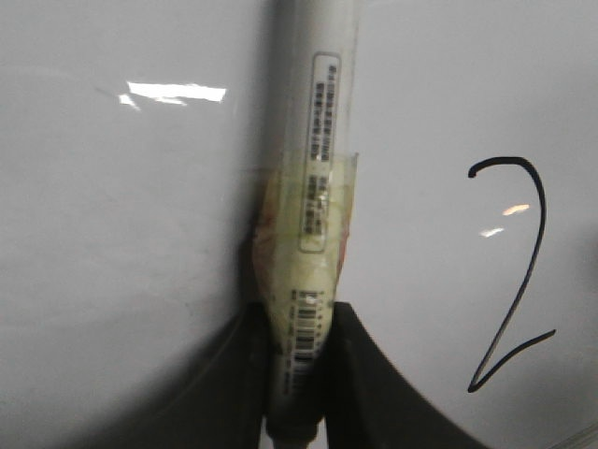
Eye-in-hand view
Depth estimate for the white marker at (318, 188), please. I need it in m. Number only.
0.093

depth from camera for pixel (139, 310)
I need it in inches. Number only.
4.1

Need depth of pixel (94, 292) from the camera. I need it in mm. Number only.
99

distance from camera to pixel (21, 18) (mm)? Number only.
85

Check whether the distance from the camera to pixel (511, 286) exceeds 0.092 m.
Yes.

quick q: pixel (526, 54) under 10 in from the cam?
Yes.

